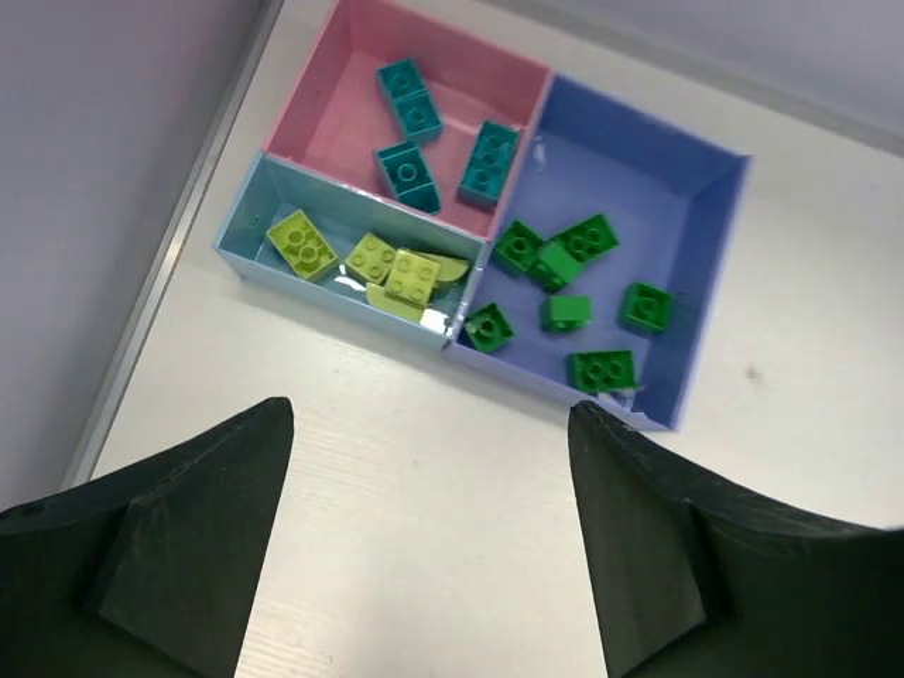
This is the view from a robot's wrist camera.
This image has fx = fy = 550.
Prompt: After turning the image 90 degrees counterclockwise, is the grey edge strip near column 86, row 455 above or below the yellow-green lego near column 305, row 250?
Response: Below.

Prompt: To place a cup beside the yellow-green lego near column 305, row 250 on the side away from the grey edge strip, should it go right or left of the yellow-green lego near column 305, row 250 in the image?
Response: Right.

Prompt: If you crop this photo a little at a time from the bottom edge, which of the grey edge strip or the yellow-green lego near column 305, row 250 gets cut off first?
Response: The grey edge strip.

